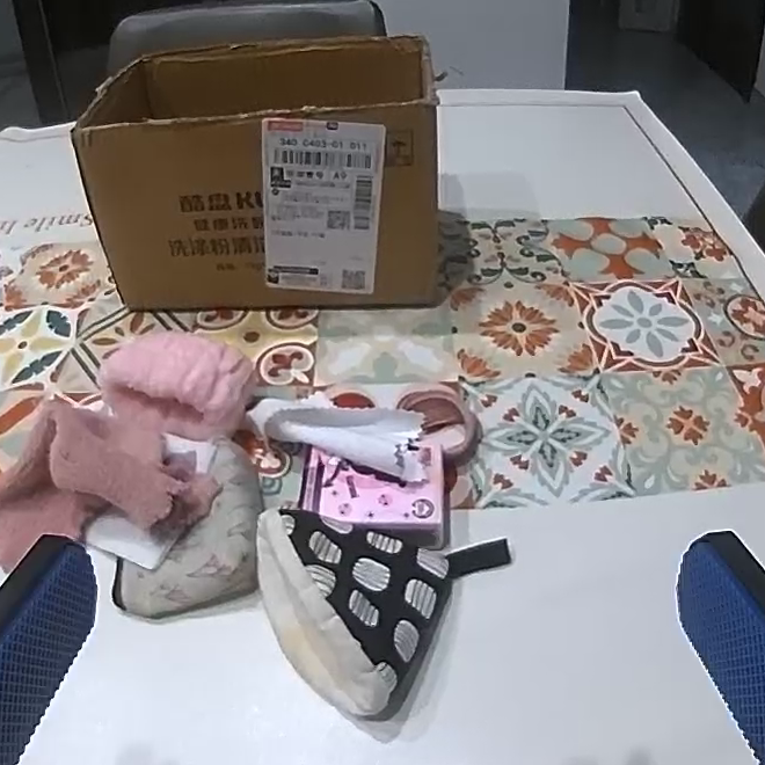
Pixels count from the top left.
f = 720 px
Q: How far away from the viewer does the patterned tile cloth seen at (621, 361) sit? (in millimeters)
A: 445
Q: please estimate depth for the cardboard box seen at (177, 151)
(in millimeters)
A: 417
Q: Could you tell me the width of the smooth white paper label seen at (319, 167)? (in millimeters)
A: 73
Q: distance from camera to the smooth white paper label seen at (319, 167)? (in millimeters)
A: 425
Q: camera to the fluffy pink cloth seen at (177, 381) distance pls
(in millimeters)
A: 377
